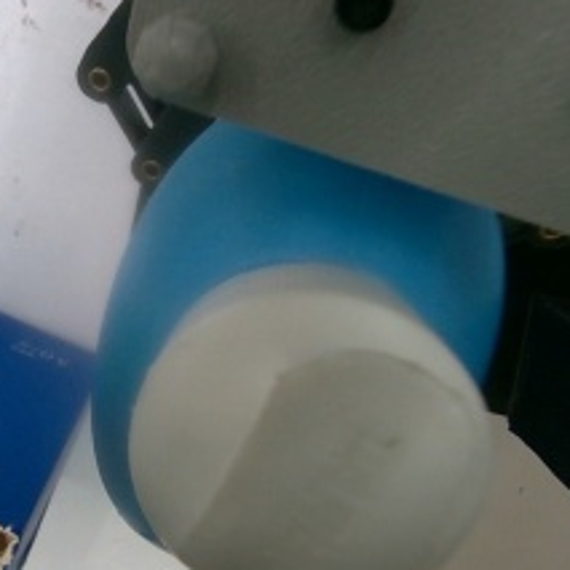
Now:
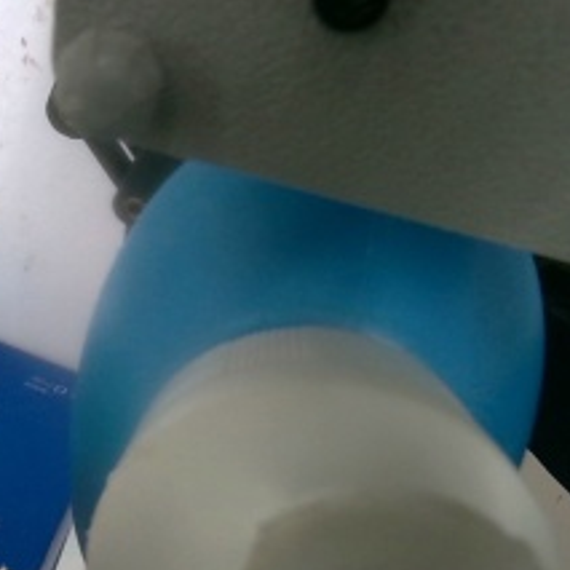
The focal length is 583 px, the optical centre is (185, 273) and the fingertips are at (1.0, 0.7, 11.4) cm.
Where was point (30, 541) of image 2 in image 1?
[17, 498]
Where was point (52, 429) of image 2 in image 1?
[40, 393]
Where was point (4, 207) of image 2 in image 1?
out of view
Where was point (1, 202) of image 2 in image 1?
out of view
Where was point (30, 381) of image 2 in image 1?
[17, 345]
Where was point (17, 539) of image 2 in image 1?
[5, 494]
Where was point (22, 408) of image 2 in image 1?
[11, 371]
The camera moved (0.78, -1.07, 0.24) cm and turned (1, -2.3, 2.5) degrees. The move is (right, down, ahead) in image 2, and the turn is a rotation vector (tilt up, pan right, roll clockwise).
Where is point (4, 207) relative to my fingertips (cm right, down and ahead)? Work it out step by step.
Same point in image 1: out of view, so can't triangulate
Depth ≈ 34.6 cm
Right of the camera = (x - centre x) · depth / focal length = (4 - 185) · 34.6 / 583 = -10.7 cm
Down from the camera = (y - centre y) · depth / focal length = (207 - 273) · 34.6 / 583 = -3.9 cm
Offset = (right, down, depth) - fingertips = (-10.7, -3.9, 34.6) - (1.0, 0.7, 11.4) = (-11.7, -4.6, 23.2) cm
Between the fingers? no
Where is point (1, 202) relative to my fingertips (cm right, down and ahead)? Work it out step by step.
Same point in image 1: out of view, so can't triangulate
Depth ≈ 34.6 cm
Right of the camera = (x - centre x) · depth / focal length = (1 - 185) · 34.6 / 583 = -10.9 cm
Down from the camera = (y - centre y) · depth / focal length = (202 - 273) · 34.6 / 583 = -4.2 cm
Offset = (right, down, depth) - fingertips = (-10.9, -4.2, 34.6) - (1.0, 0.7, 11.4) = (-11.9, -4.9, 23.2) cm
Between the fingers? no
